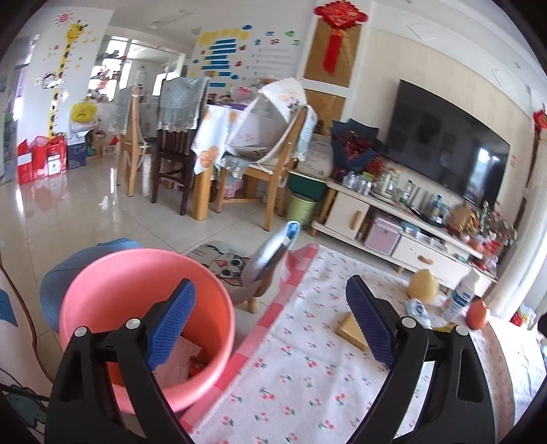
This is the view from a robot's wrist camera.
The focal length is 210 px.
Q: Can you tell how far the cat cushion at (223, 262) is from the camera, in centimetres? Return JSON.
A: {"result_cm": 66.5}
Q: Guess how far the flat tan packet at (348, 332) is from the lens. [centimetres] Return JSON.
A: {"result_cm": 27.0}
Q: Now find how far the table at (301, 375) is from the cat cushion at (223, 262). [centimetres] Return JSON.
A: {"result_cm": 50.3}
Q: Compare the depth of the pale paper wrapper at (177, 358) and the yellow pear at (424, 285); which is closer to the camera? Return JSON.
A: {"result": "pale paper wrapper"}
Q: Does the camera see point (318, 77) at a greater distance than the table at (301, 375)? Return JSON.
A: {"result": true}
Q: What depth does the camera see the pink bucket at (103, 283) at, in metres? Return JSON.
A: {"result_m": 0.215}
